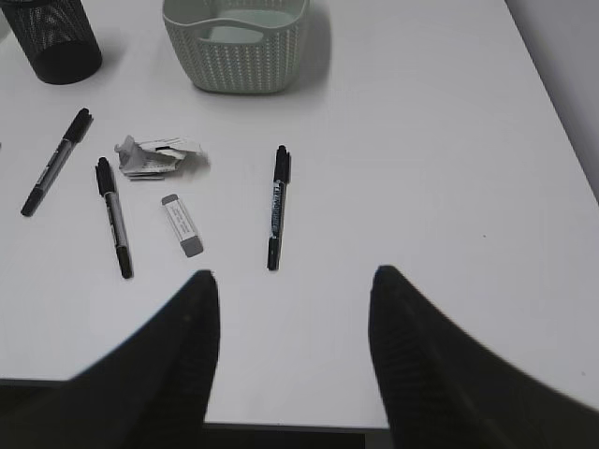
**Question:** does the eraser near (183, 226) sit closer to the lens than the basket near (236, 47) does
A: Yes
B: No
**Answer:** A: Yes

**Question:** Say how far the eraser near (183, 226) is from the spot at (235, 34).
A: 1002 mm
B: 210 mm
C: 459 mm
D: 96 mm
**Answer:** B: 210 mm

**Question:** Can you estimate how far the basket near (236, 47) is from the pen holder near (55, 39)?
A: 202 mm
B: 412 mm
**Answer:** A: 202 mm

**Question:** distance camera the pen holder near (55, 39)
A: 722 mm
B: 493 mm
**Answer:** B: 493 mm

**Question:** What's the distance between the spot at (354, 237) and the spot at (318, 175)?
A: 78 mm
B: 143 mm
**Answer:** A: 78 mm

